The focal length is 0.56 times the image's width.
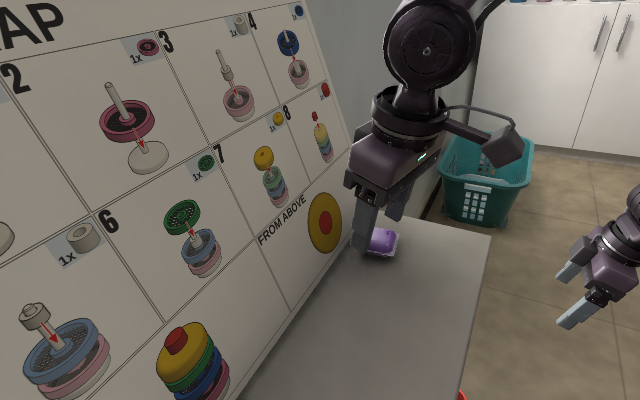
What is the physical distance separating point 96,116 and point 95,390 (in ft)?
0.525

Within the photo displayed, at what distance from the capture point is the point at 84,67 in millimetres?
216

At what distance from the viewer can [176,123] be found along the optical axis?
264 millimetres

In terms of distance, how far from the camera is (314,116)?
0.407 metres

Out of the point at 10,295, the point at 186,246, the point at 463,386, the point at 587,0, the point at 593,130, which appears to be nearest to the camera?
the point at 10,295

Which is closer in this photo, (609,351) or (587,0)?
(609,351)

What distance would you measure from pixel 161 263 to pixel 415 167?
0.786 feet

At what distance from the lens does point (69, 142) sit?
207 mm

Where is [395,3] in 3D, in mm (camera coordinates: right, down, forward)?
(179, -465, 862)

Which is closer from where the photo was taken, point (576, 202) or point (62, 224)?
point (62, 224)

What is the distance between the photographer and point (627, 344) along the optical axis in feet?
3.867

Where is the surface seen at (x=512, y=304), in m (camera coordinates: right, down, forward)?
(0.709, 0.385, 1.342)

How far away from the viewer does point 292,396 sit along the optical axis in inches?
11.63

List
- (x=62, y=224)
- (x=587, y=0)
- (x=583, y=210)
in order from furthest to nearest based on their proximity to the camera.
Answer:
(x=587, y=0)
(x=583, y=210)
(x=62, y=224)

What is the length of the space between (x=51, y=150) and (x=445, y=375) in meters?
0.321

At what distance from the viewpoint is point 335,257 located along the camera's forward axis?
1.389ft

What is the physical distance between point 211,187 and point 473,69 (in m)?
2.465

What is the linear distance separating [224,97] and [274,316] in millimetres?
198

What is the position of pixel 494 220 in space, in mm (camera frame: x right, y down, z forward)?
(806, 95, 1683)

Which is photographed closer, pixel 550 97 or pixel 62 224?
pixel 62 224

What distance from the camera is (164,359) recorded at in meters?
0.245

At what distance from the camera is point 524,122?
2222 mm

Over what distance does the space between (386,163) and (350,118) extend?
1.578ft
